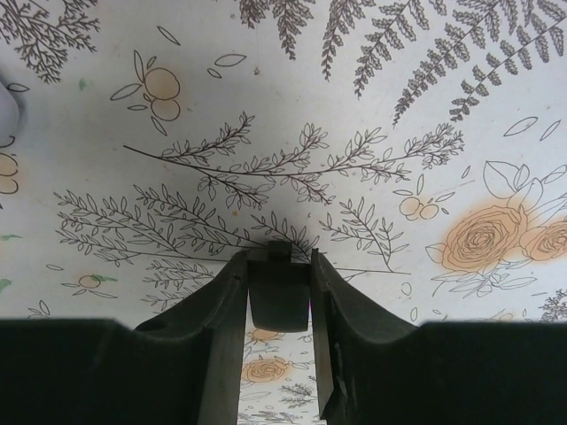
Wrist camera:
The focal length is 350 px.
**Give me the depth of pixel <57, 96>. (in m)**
Looking through the camera, pixel <57, 96> is about 0.103 metres away.

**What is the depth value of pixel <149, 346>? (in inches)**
Pixel <149, 346> has a depth from the camera of 1.7 inches.

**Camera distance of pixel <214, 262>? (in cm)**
The distance between the lens and pixel <214, 262> is 15.1 centimetres.

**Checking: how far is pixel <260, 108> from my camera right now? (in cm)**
The distance between the lens and pixel <260, 108> is 11.3 centimetres.

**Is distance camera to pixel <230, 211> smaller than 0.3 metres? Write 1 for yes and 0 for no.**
1

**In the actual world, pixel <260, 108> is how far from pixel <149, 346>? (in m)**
The actual distance between pixel <260, 108> and pixel <149, 346> is close to 0.087 metres.

